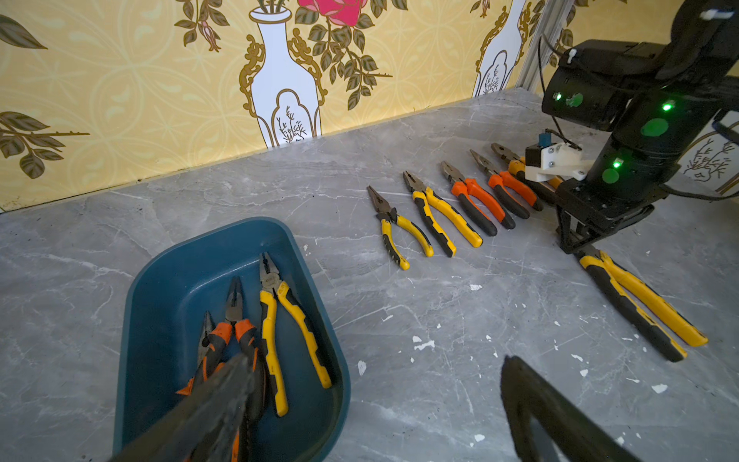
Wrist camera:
am i left of the storage box at x=168, y=288
=> no
From this vantage point, how far off is the storage box at x=168, y=288, in inches? Just the number.
=> 11.5
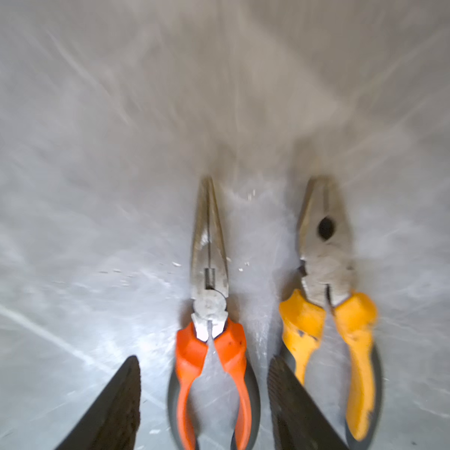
am i left of the yellow-handled pliers at x=326, y=273
=> yes
From this vantage point, how far off is the yellow-handled pliers at x=326, y=273, in inches? Just the number.
=> 4.6
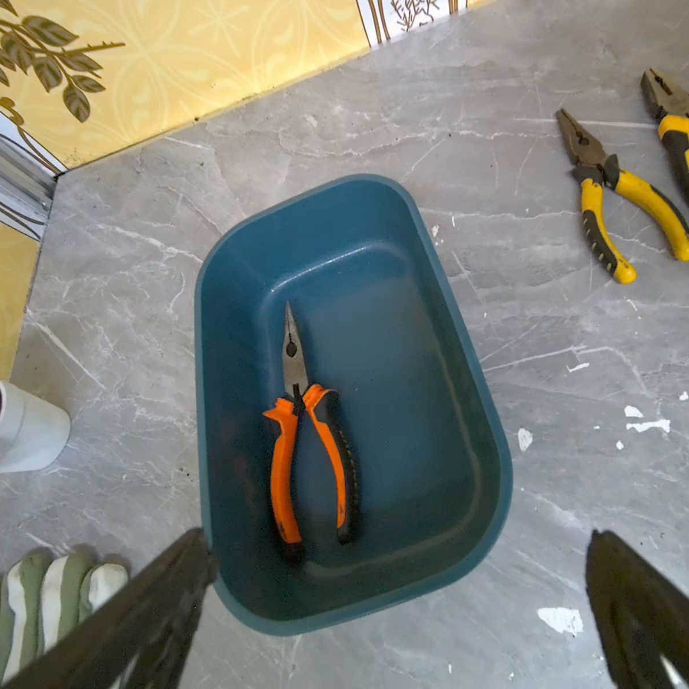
am i left of the storage box at x=220, y=368
=> no
From this vantage point, how far off is the storage box at x=220, y=368, in inches? Just the number.
=> 10.1
